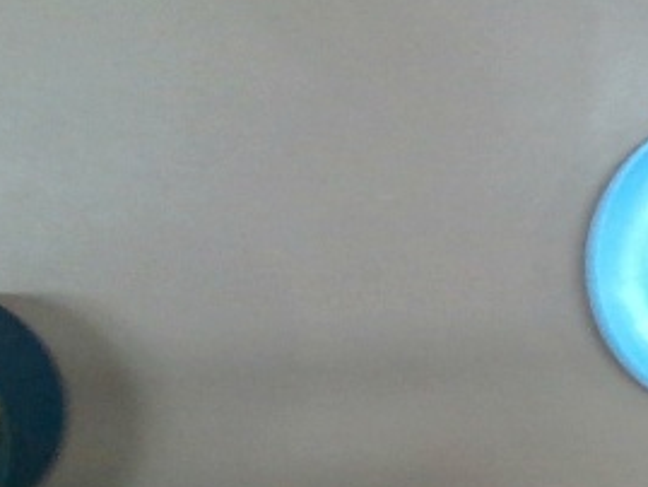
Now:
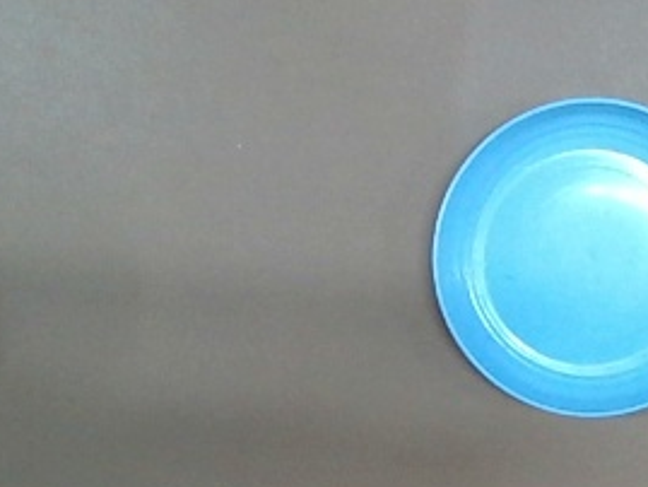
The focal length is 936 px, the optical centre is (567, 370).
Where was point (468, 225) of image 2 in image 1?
[620, 243]
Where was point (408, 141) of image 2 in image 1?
[550, 170]
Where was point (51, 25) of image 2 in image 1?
[194, 104]
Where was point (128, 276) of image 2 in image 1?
[289, 335]
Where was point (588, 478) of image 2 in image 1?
out of view
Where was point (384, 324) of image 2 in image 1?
[544, 350]
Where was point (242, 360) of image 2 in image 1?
[408, 403]
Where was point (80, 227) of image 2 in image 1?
[238, 295]
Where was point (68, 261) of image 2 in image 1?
[229, 329]
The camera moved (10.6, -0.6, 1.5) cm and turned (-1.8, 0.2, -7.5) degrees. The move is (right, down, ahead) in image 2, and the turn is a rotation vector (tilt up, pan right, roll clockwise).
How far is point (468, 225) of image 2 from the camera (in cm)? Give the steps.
In image 1: (620, 243)
Lens distortion: small
Corrected for the turn = (620, 243) rotated by (1.8, -0.2, 7.5) degrees = (635, 221)
Parallax in x = 635 - 468 = 167 px
Pixels from centre = 635 - 567 = 68 px
Depth = (focal length · move right - pixels from centre · move ahead) / parallax = (936 · 10.6 - 68 · 1.5) / 167 = (9921.6 - 102) / 167 = 9819.6 / 167 = 58.8 cm
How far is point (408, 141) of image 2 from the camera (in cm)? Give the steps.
In image 1: (550, 170)
Lens distortion: small
Corrected for the turn = (550, 170) rotated by (1.8, -0.2, 7.5) degrees = (575, 138)
Parallax in x = 575 - 408 = 167 px
Pixels from centre = 575 - 567 = 8 px
Depth = (focal length · move right - pixels from centre · move ahead) / parallax = (936 · 10.6 - 8 · 1.5) / 167 = (9921.6 - 12) / 167 = 9909.6 / 167 = 59.3 cm
